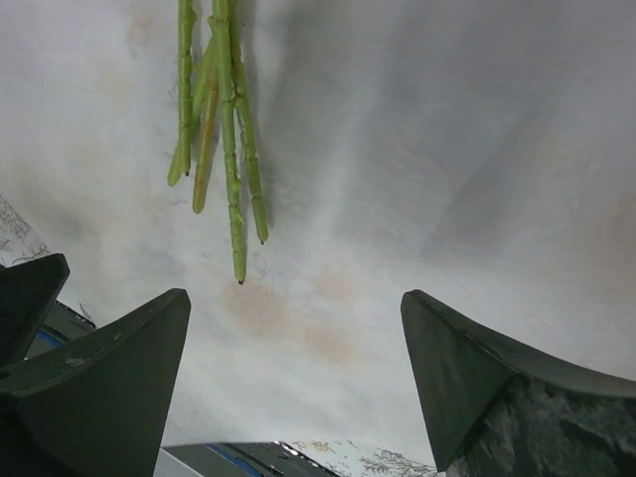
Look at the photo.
Question: Give me the depth of point [234, 351]. [centimetres] Round it.
Answer: 26 centimetres

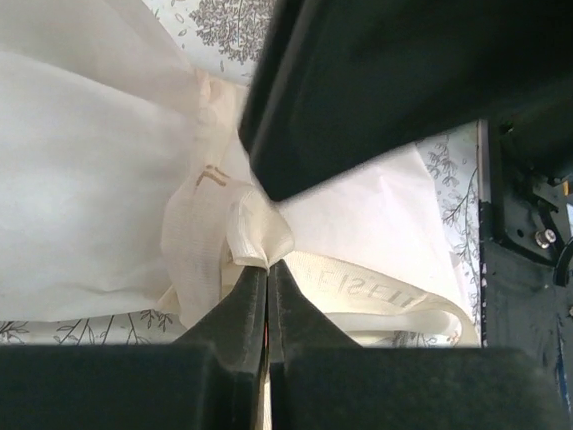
Question: Give me the depth of the ribbon near [249, 229]. [centimetres] Round it.
Answer: 13 centimetres

